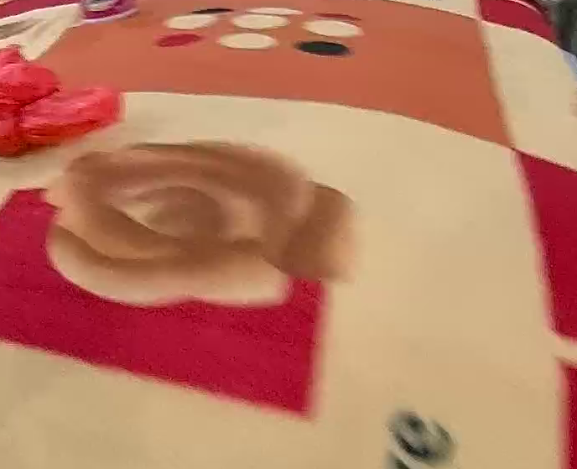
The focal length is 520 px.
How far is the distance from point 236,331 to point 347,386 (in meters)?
0.04

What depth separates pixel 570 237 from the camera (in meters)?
0.21

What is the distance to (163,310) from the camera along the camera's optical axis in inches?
6.73

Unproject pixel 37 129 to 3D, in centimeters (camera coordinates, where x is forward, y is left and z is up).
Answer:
(24.7, 12.5, 6.3)

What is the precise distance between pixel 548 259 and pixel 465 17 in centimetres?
33.8

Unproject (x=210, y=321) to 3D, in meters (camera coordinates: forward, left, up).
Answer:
(0.167, 0.026, -0.029)

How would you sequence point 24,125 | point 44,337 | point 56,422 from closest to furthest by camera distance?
point 56,422, point 44,337, point 24,125

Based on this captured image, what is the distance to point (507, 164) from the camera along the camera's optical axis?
0.810 feet

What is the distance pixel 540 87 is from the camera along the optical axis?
1.094ft

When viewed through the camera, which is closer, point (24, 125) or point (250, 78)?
point (24, 125)

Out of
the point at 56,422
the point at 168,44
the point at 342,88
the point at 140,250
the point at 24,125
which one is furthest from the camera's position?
the point at 168,44

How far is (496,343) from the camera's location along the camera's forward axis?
0.535ft

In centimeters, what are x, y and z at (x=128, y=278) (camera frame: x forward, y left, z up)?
(18.3, 5.8, -1.5)

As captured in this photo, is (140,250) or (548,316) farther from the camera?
(140,250)

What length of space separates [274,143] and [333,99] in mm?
60

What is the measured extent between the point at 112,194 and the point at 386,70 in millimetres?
193

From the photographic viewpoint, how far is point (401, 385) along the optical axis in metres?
0.15

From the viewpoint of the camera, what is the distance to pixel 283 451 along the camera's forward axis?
13.2 cm

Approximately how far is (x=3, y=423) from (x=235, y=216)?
0.383ft

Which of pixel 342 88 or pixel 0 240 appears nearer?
pixel 0 240

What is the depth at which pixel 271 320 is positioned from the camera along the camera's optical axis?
16.8 cm

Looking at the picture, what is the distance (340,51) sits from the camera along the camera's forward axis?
0.34 metres
